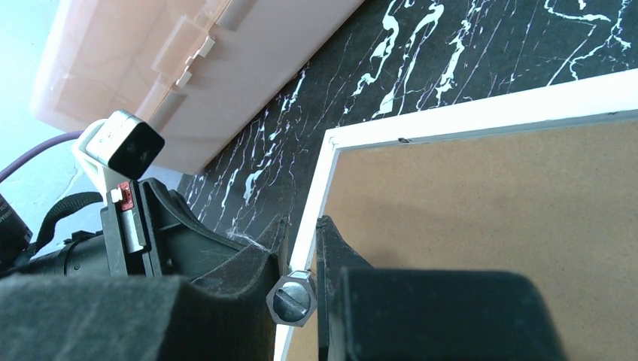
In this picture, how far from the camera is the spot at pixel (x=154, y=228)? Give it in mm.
214 millimetres
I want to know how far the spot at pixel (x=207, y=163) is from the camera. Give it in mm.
478 millimetres
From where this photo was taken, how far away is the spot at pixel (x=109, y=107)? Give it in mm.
375 millimetres
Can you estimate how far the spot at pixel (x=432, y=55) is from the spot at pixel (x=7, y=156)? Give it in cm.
55.7 centimetres
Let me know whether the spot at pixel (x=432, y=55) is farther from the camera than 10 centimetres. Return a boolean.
true
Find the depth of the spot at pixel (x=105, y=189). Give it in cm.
21.7 centimetres
